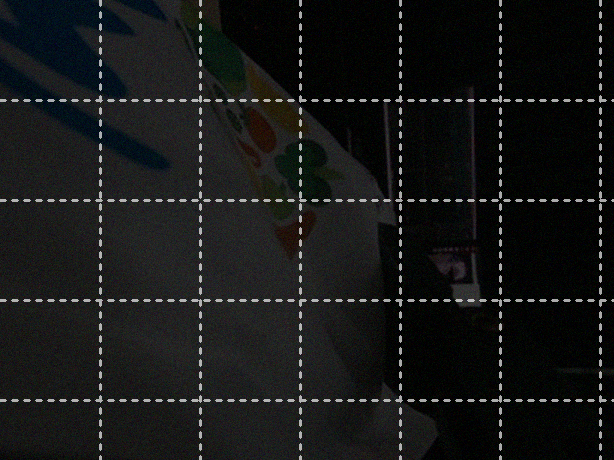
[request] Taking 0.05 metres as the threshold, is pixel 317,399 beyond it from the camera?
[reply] yes
